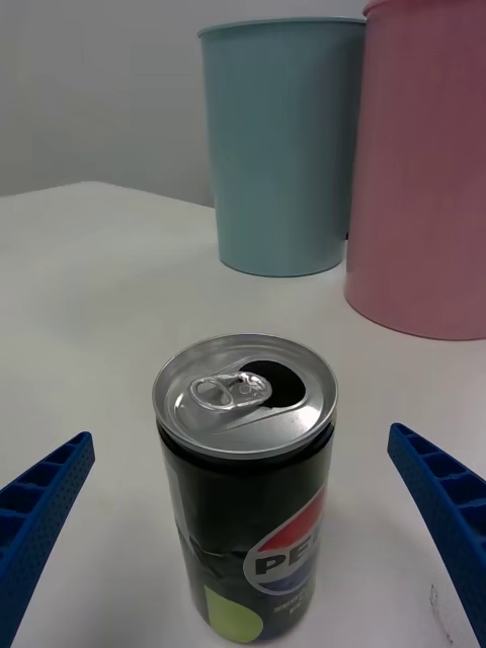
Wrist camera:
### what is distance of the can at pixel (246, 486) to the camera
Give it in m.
0.098 m or so.

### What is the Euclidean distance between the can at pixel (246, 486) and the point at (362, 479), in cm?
About 13.1 cm apart.

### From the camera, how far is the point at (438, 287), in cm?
Roughly 29.1 cm from the viewpoint.

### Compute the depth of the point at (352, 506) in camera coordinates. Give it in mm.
Maybe 193 mm.

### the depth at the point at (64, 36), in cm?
Roughly 106.7 cm.

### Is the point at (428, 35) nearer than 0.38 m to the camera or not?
Yes

